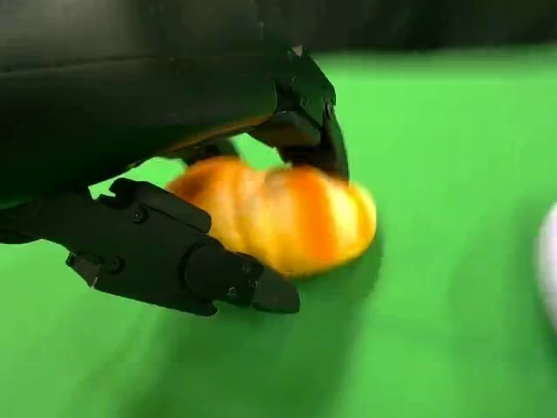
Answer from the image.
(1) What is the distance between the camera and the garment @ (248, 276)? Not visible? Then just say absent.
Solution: absent
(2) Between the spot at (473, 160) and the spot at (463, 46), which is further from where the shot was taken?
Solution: the spot at (463, 46)
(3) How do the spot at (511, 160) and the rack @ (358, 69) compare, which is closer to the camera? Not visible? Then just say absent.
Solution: absent
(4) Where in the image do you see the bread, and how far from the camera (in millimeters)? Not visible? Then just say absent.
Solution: (296, 219), 138mm
